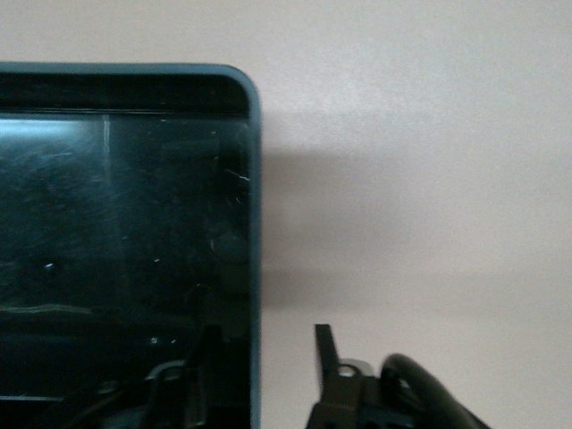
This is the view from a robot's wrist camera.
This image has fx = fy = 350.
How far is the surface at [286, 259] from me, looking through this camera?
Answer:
0.237 m
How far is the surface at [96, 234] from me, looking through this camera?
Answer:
0.211 m
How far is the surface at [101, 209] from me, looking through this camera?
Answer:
0.207 m
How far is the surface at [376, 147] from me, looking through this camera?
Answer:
0.218 m
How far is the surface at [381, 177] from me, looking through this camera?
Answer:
0.223 m
